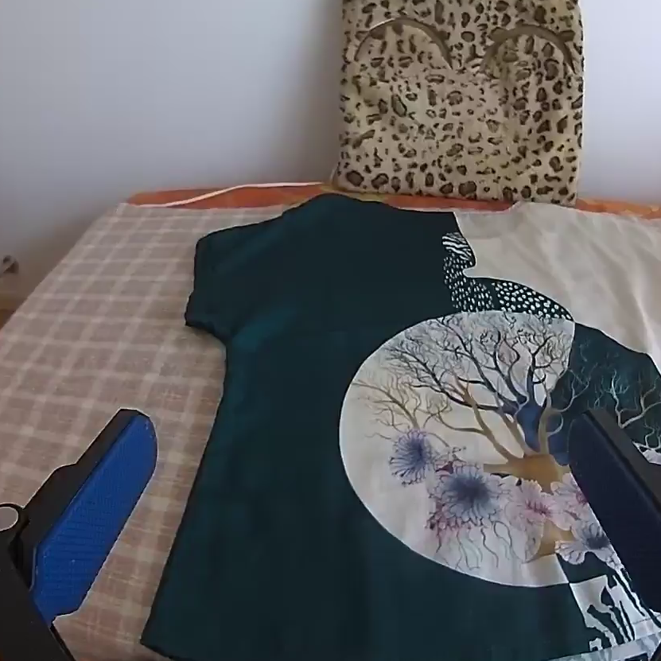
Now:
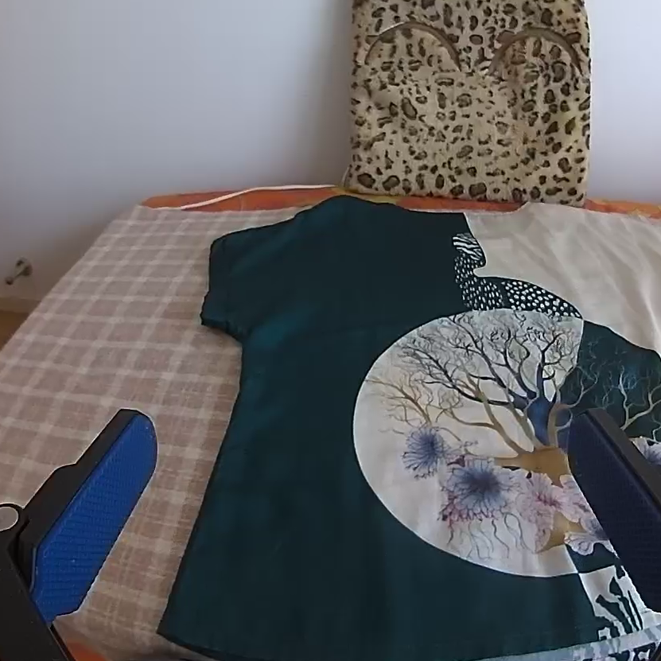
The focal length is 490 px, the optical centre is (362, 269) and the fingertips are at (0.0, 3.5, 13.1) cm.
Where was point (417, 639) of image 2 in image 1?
[401, 650]
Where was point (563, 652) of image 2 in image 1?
out of view
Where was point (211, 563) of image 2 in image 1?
[193, 571]
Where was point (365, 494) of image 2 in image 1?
[349, 501]
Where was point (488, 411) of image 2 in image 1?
[477, 416]
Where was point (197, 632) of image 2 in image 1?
[179, 643]
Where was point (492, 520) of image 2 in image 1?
[481, 528]
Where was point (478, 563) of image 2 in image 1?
[466, 573]
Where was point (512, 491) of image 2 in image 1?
[502, 498]
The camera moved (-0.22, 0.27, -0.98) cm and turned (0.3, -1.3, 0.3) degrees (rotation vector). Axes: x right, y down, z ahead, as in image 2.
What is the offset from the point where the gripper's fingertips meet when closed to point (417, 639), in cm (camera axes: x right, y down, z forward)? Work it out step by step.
Same point in image 1: (401, 650)
Lens distortion: too large to triangulate
Estimated depth ≈ 21.3 cm
Right of the camera ≈ 3.0 cm
Down from the camera ≈ 20.4 cm
Offset = (right, down, depth) - fingertips = (3.0, 20.4, 21.3) - (0.0, 3.5, 13.1) = (3.0, 16.9, 8.2) cm
Between the fingers? no
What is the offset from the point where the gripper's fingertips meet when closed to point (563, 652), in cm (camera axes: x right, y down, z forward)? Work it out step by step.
Same point in image 1: out of view, so can't triangulate
Estimated depth ≈ 19.5 cm
Right of the camera ≈ 11.3 cm
Down from the camera ≈ 21.6 cm
Offset = (right, down, depth) - fingertips = (11.3, 21.6, 19.5) - (0.0, 3.5, 13.1) = (11.3, 18.1, 6.4) cm
Between the fingers? no
